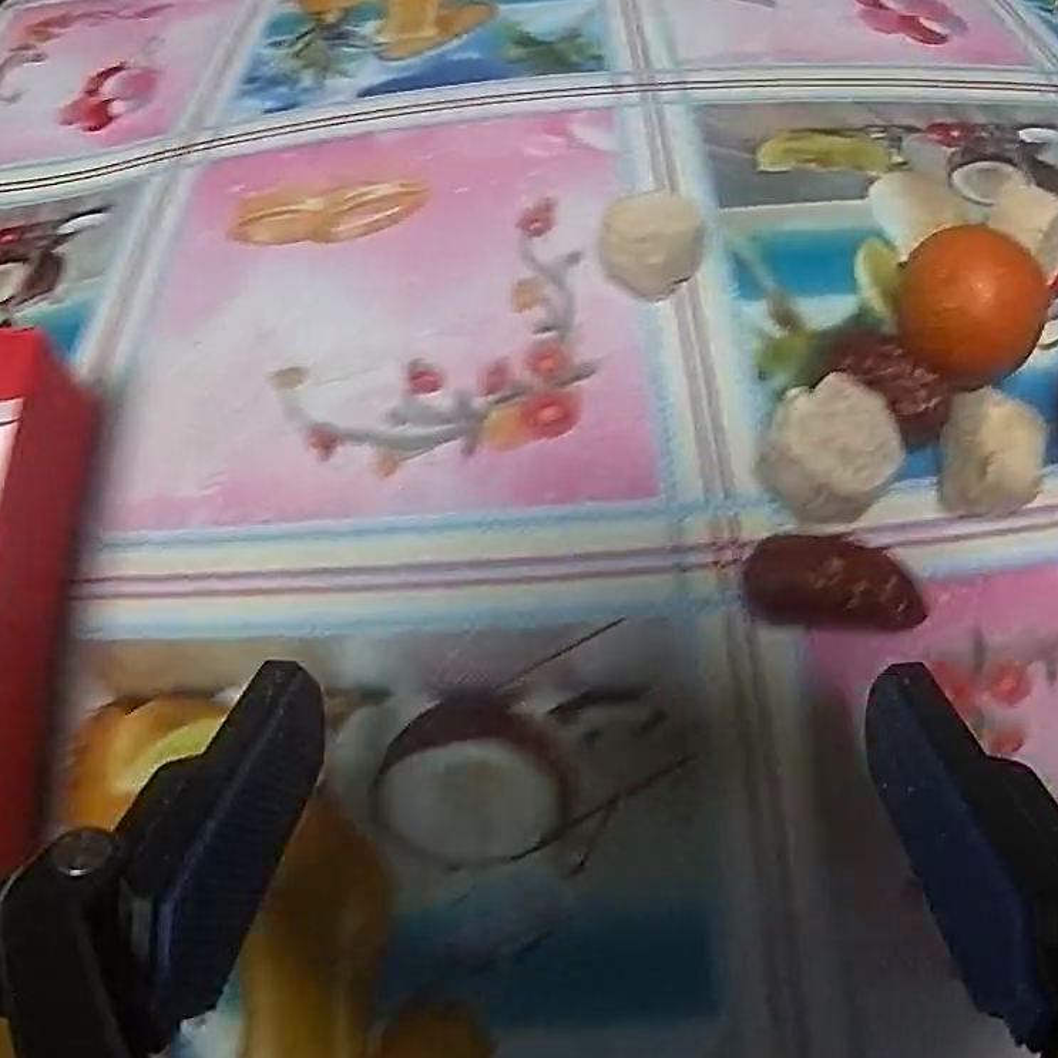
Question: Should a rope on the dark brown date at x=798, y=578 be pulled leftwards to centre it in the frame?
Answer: Yes.

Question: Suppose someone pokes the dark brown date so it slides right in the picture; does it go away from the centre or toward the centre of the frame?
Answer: Away from the centre.

